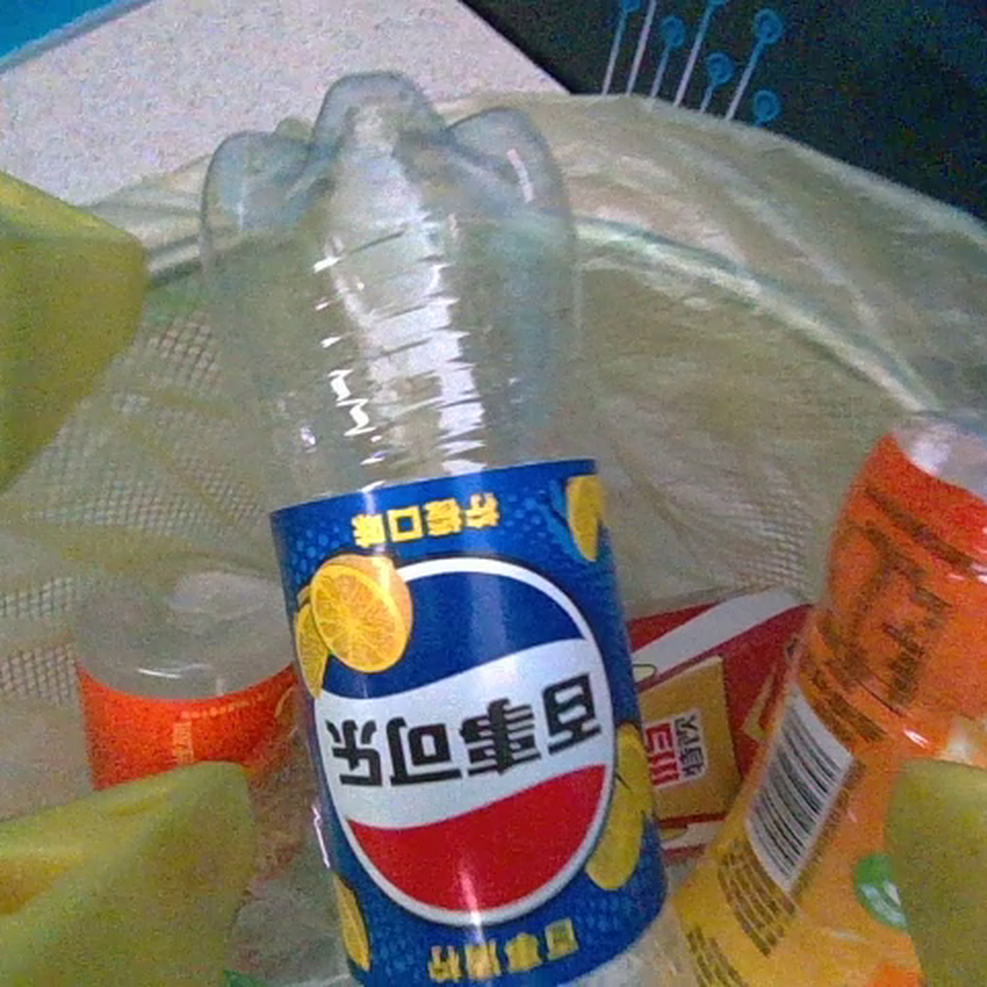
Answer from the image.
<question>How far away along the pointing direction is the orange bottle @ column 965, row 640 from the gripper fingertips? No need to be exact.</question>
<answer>Around 2 centimeters forward.</answer>
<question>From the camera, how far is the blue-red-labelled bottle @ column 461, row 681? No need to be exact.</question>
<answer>Approximately 12 centimeters.</answer>
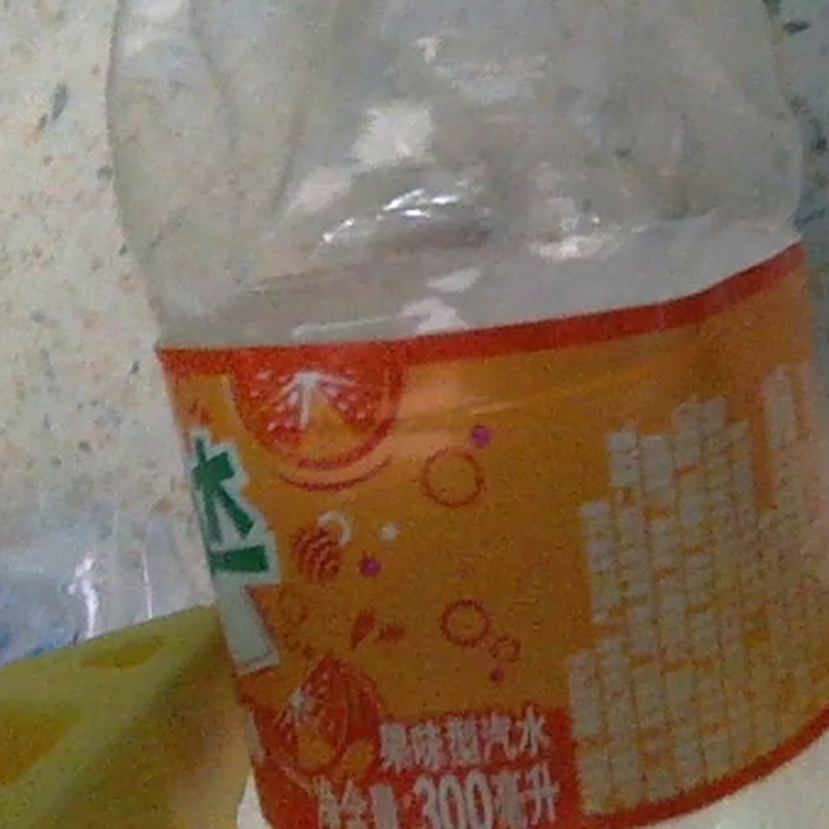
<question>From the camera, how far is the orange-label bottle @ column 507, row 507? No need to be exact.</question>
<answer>Approximately 7 centimeters.</answer>
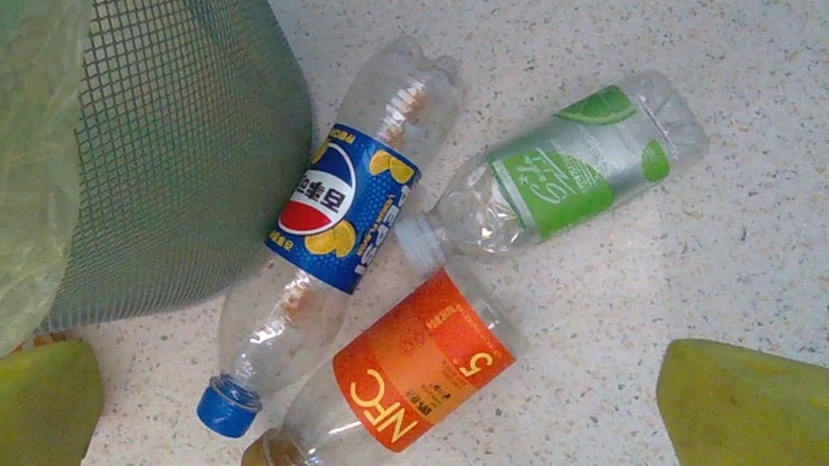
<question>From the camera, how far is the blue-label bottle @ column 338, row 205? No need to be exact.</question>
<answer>Approximately 29 centimeters.</answer>
